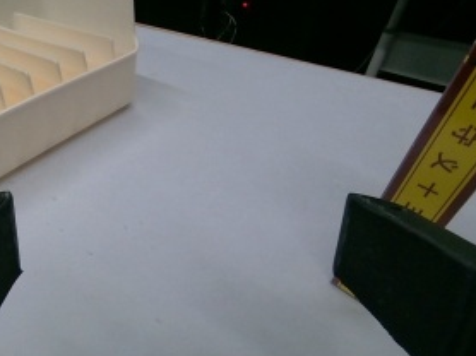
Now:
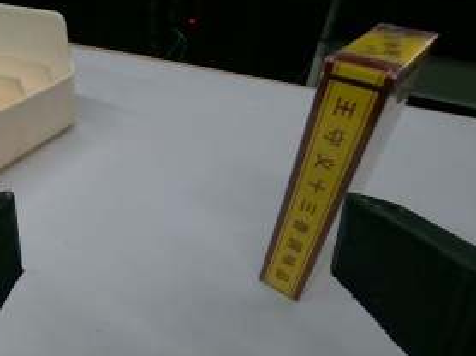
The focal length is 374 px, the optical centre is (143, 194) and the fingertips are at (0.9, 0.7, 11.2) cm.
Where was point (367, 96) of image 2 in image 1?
out of view
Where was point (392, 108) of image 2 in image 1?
out of view
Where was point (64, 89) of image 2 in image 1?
[125, 67]
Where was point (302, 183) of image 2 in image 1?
[408, 185]
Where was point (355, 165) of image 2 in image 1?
out of view
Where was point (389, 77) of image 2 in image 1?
out of view
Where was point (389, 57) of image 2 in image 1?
out of view
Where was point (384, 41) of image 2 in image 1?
out of view
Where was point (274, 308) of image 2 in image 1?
[343, 314]
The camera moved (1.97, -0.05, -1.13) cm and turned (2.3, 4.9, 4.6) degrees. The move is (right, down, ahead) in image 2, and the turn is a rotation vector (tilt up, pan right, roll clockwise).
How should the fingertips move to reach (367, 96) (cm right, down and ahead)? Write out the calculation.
In image 1: out of view, so can't triangulate
Estimated depth: about 12.6 cm
Right of the camera: about 7.7 cm
Down from the camera: about -3.3 cm
From the fingertips = (right, down, depth) - fingertips = (7.7, -3.3, 12.6) - (0.9, 0.7, 11.2) = (6.8, -4.0, 1.4) cm
If I closed now, would that point be between the fingertips? no
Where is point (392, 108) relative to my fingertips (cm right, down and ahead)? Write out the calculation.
In image 1: out of view, so can't triangulate
Estimated depth: about 14.3 cm
Right of the camera: about 9.7 cm
Down from the camera: about -3.3 cm
From the fingertips = (right, down, depth) - fingertips = (9.7, -3.3, 14.3) - (0.9, 0.7, 11.2) = (8.8, -4.0, 3.1) cm
If I closed now, would that point be between the fingertips? no
